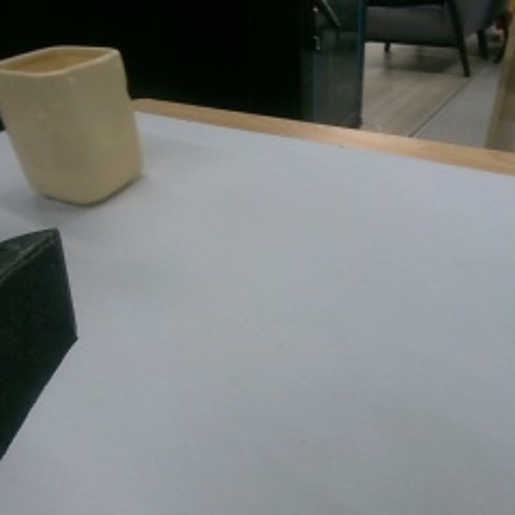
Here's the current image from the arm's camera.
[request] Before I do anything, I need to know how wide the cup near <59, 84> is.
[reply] 3.8 inches.
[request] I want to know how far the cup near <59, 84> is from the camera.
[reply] 13.1 inches.
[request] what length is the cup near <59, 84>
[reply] 5.6 inches.
